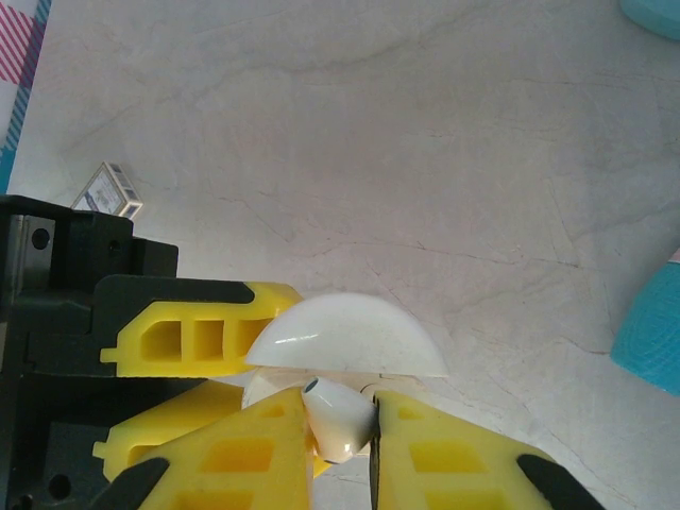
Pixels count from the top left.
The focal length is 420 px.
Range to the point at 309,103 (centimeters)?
34.2
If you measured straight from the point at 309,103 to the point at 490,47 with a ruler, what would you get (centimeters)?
14.1
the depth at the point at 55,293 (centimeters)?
10.6
